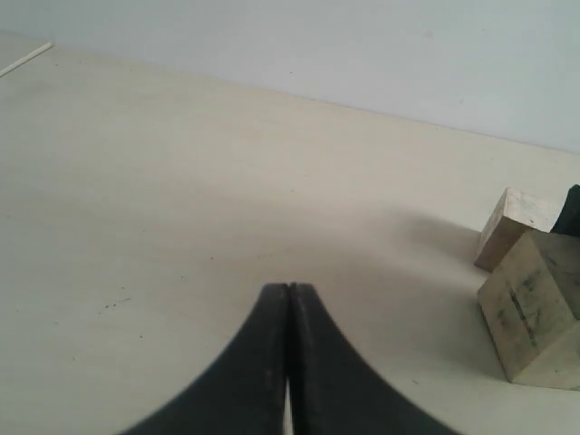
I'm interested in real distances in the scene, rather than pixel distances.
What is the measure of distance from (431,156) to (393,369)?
1.110 ft

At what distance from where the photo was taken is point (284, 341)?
0.091 metres

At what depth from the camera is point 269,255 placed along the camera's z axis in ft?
1.253

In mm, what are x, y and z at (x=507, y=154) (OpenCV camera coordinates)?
(302, -59, 620)

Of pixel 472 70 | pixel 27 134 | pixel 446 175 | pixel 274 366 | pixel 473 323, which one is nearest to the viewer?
pixel 274 366

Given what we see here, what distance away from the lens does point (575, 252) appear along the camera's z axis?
313 mm

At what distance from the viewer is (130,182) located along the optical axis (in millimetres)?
434

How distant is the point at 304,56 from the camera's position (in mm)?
631

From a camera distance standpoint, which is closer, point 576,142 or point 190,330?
point 190,330

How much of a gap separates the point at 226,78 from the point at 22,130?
0.937 ft

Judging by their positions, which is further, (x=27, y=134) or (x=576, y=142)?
(x=576, y=142)

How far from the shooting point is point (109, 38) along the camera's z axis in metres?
0.658

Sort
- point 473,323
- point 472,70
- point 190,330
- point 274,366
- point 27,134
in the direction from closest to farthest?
point 274,366 → point 190,330 → point 473,323 → point 27,134 → point 472,70

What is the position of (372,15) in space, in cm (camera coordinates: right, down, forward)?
(11.1, -23.9, 59.1)

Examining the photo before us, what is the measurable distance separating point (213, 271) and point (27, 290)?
0.424 feet

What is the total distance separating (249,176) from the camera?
475 mm

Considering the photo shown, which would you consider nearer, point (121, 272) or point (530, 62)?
point (121, 272)

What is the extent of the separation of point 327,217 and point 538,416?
0.225 m

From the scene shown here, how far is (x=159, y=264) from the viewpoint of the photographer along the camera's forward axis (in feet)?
1.163

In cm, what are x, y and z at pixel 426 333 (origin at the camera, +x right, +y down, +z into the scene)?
(10.4, 10.2, 33.8)

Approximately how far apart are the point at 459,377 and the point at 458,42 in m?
0.449

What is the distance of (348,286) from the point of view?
36.5 cm

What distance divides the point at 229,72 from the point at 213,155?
21.1cm
